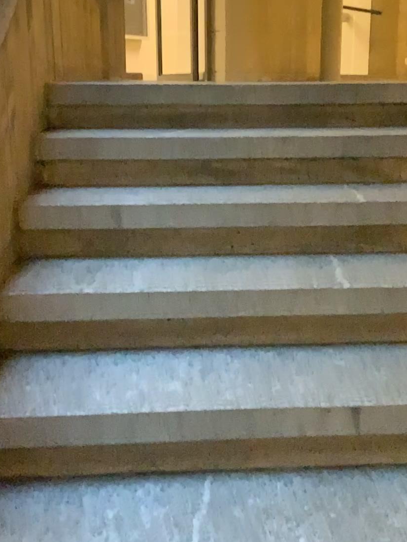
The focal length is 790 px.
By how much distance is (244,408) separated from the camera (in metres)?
1.57

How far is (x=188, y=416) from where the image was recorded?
5.07ft

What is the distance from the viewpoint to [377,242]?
2.16 m

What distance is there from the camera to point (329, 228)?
2171mm

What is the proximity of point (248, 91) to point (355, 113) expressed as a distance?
1.24 ft

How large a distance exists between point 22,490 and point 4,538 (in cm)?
16

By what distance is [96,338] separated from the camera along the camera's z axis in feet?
6.01

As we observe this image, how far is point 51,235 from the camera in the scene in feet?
6.88

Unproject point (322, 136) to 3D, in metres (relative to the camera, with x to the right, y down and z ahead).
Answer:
(0.40, -0.45, 2.62)

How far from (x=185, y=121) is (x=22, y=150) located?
67cm

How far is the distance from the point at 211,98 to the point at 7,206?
0.97 m

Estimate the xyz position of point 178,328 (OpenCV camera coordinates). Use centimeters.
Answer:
(-6, 13, 184)

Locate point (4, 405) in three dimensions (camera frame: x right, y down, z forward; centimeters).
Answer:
(-40, 27, 159)

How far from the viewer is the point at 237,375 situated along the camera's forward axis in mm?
1731

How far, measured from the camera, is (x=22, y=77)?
7.38 feet

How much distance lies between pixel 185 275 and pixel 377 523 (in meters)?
0.80

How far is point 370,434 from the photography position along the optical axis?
1.58 m
